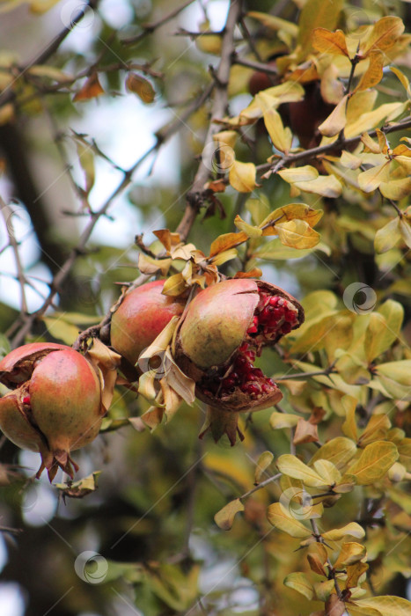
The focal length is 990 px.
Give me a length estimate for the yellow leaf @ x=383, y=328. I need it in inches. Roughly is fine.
2 in
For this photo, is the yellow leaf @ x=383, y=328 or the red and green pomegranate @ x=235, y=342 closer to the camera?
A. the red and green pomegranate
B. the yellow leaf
A.
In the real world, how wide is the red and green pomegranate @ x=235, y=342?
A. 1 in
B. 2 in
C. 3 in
C.
